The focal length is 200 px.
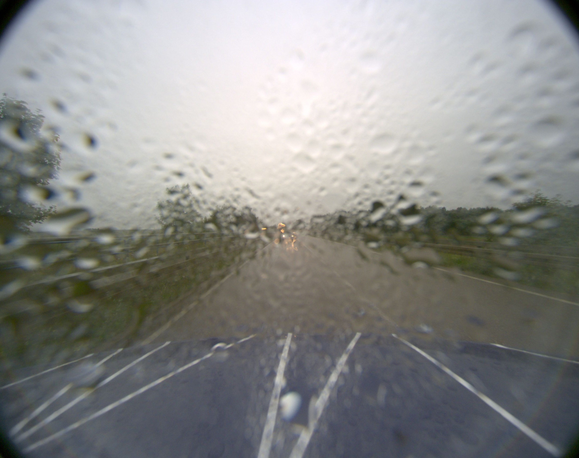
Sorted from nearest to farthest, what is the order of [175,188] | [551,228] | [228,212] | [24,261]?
1. [24,261]
2. [551,228]
3. [175,188]
4. [228,212]

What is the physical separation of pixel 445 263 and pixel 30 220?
16.1m

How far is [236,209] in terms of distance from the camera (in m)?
32.5

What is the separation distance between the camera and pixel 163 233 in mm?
15513

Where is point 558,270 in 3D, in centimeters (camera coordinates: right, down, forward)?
(627, 91, 476)

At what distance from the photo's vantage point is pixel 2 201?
22.6 ft

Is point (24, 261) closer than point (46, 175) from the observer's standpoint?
No

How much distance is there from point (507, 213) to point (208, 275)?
1459 centimetres

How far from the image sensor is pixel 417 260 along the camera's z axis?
9.27m

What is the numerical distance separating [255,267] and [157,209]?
44.3 ft

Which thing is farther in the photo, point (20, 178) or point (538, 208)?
point (538, 208)

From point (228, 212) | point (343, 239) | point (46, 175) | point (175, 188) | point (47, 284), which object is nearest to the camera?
point (47, 284)

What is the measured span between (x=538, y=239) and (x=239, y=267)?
13804mm

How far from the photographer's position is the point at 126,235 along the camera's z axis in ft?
45.0

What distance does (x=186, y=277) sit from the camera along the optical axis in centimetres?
596

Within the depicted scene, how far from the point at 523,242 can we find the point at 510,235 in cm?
91

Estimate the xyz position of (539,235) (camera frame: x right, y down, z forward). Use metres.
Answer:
(11.25, 0.21, 9.20)

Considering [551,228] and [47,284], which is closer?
[47,284]

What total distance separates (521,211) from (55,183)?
20.9 meters

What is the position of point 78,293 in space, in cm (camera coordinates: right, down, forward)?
(-331, 97, 318)

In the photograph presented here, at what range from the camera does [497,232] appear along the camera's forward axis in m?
10.4

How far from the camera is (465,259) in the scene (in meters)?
7.67

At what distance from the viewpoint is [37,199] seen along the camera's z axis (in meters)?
7.56
